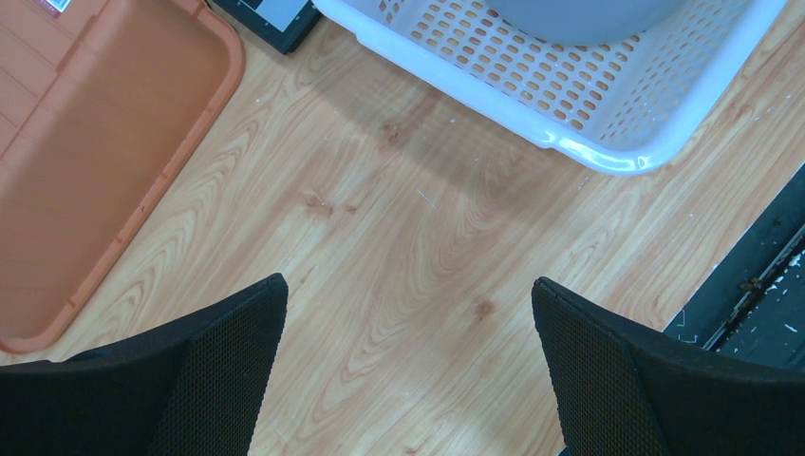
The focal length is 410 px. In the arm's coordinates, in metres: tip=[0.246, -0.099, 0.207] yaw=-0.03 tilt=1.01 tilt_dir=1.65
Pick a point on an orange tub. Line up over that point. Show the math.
Orange tub: pixel (121, 68)
Where the gripper would land: (449, 285)
Gap right in the picture ≈ -0.244 m
Gap up in the picture ≈ 0.158 m
Picture right, in the arm's axes = (cos(yaw), sin(yaw)) = (cos(-0.03), sin(-0.03)) = (1.000, -0.030)
Picture up, in the arm's axes = (-sin(yaw), cos(yaw)) = (0.030, 1.000)
Move = gap right × picture right + gap up × picture up = -0.244 × (1.000, -0.030) + 0.158 × (0.030, 1.000) = (-0.239, 0.165) m
Goal = tip + move = (0.246, -0.099) + (-0.239, 0.165) = (0.007, 0.066) m
Distance to move = √((-0.239)² + 0.165²) = 0.290 m
Already lined up (within 0.02 m)? 0.290 ≥ 0.02, so no
